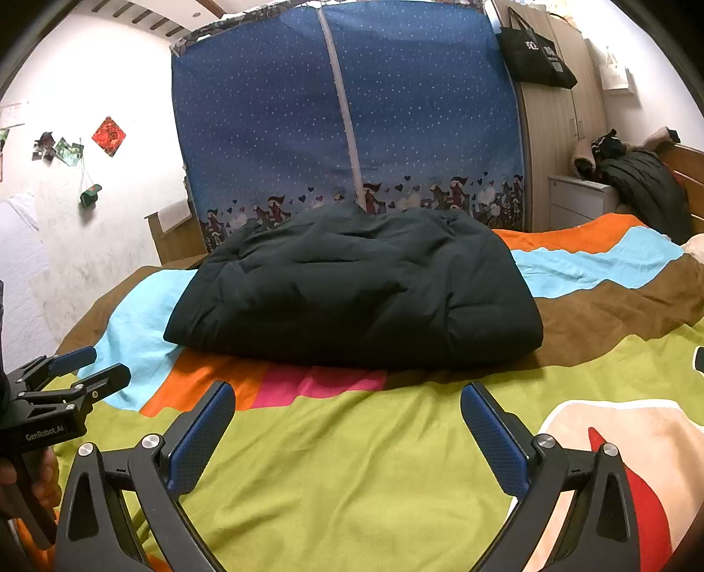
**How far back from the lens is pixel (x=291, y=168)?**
0.942 m.

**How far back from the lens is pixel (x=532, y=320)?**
0.240 m.

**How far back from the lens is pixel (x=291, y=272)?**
0.313 m.

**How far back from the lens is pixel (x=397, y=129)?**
0.862 m.

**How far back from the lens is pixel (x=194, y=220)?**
1.212 m.

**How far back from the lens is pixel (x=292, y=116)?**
0.848 m.

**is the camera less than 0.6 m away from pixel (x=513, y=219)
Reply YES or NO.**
NO.

